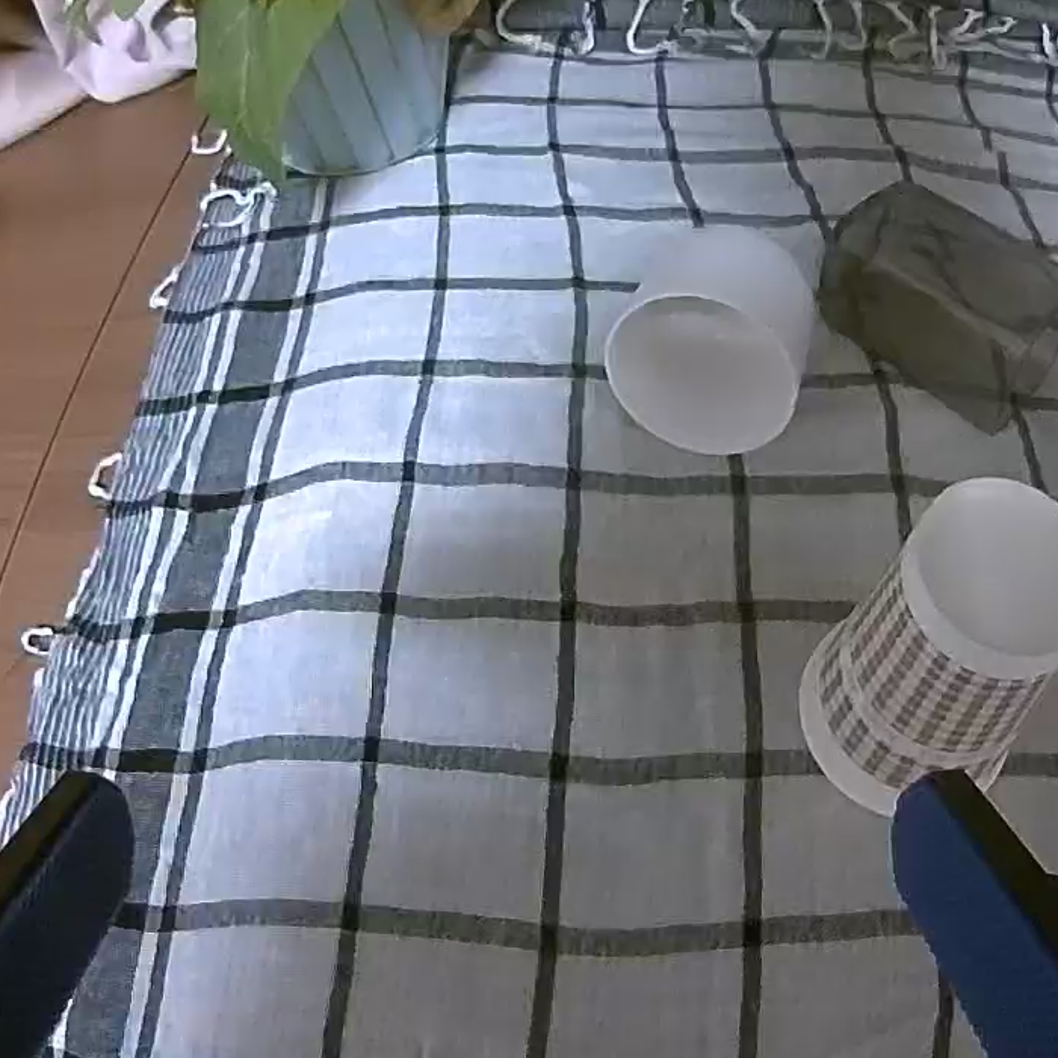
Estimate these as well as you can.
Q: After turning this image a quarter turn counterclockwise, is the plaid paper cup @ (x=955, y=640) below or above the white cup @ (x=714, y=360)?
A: Above.
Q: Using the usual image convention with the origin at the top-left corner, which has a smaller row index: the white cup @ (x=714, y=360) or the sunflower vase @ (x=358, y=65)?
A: The sunflower vase.
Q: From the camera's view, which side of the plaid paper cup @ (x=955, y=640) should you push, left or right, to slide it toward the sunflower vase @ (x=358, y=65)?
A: Right.
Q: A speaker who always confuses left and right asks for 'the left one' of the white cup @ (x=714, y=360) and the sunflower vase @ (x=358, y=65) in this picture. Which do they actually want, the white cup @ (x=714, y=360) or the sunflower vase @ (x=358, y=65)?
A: The white cup.
